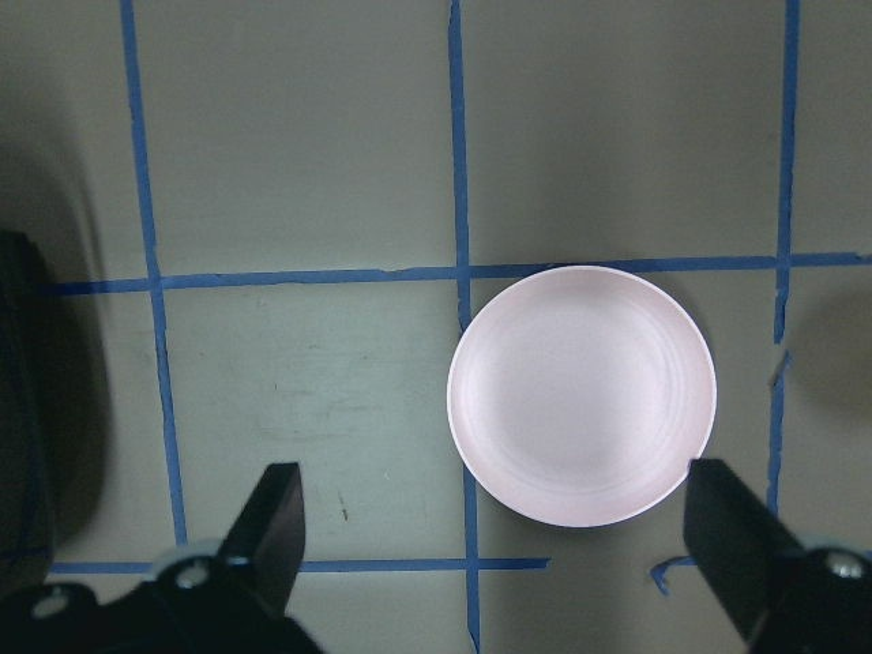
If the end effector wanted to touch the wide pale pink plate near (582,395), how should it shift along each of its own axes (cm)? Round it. right: 9, then down: 9, then forward: 33
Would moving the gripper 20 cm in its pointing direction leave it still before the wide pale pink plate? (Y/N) Y
